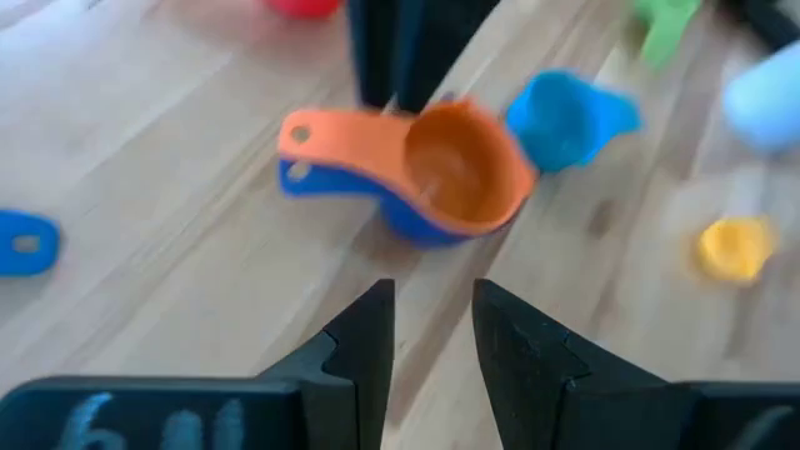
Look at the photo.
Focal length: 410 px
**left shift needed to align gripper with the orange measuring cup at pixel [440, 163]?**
Nope

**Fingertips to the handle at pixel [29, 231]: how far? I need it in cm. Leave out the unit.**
20.9

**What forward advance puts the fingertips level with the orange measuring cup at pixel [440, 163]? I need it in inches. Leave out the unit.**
5.9

